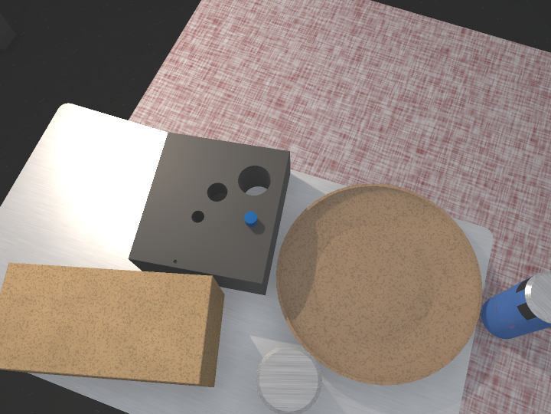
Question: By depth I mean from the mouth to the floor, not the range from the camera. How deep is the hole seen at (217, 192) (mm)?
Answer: 32

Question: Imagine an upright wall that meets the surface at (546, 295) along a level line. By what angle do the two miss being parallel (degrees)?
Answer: 90

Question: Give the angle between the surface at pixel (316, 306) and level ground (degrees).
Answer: 18

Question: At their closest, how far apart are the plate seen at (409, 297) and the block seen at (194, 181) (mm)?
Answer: 9

